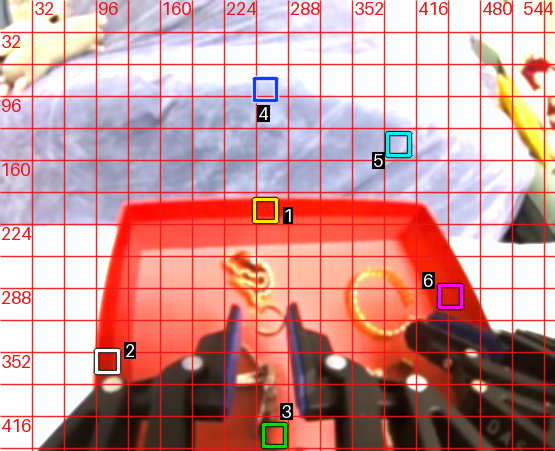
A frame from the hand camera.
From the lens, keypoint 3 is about 11.6 cm away.
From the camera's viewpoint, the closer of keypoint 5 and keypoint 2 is keypoint 2.
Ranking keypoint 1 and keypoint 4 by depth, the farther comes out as keypoint 4.
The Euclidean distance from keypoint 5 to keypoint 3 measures 70.1 cm.
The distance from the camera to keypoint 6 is 17.6 cm.
